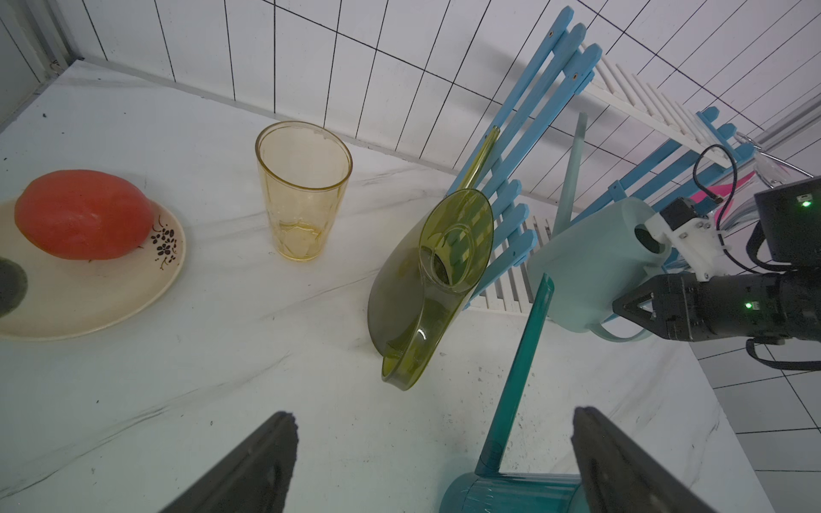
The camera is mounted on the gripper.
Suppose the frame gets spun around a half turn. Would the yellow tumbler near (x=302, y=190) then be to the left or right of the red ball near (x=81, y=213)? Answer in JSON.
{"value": "left"}
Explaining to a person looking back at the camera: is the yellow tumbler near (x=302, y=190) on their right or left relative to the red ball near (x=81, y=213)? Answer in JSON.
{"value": "left"}
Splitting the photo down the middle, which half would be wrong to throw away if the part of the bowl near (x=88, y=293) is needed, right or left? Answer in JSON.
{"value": "left"}
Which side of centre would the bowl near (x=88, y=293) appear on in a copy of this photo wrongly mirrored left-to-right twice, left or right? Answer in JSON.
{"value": "left"}
